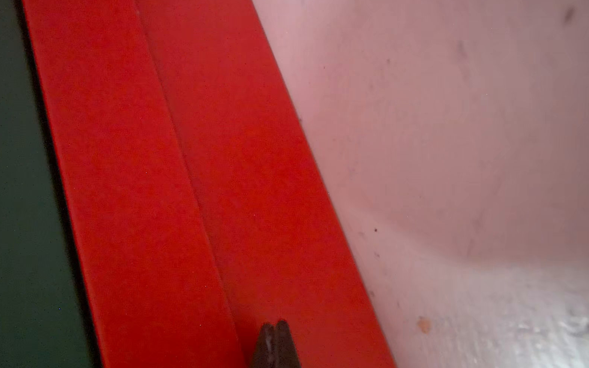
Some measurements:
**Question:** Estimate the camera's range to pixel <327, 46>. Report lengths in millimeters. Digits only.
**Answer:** 141

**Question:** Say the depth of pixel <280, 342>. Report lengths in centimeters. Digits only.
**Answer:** 7.9

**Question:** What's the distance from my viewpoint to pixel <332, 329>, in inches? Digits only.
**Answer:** 4.6

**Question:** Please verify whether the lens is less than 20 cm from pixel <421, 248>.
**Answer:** Yep

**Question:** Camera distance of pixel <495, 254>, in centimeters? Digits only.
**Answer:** 9.9

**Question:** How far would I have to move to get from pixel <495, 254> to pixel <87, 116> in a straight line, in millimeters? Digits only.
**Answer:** 151

